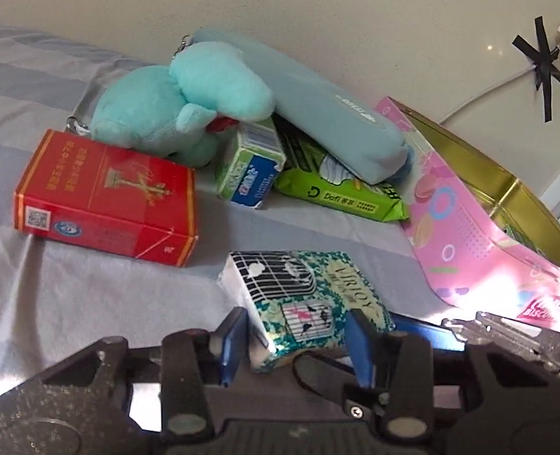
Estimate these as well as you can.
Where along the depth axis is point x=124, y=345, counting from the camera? About 0.090 m.
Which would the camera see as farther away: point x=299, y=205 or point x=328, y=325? Point x=299, y=205.
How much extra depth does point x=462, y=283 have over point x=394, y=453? About 0.197 m.
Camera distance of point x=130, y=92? About 0.186 m.
